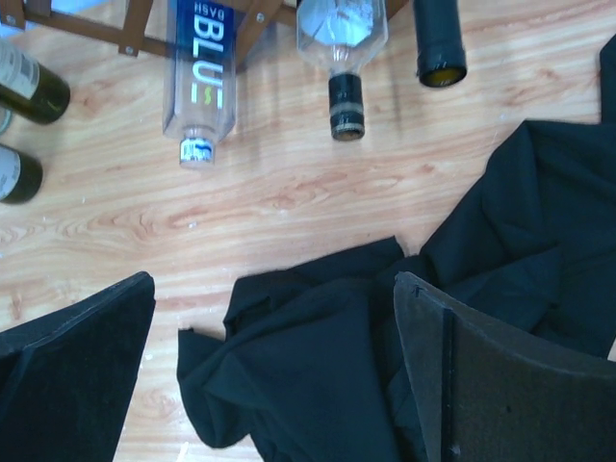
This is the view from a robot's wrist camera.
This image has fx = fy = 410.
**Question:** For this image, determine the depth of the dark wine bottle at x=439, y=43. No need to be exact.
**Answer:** about 255 mm

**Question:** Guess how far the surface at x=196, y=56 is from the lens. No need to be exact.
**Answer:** about 385 mm

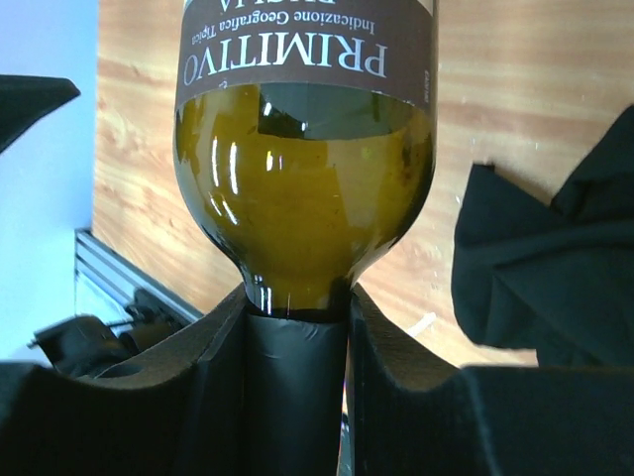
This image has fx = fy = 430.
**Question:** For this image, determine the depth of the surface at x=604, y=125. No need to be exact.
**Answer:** about 234 mm

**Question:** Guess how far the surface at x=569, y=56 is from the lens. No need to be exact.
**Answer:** about 241 mm

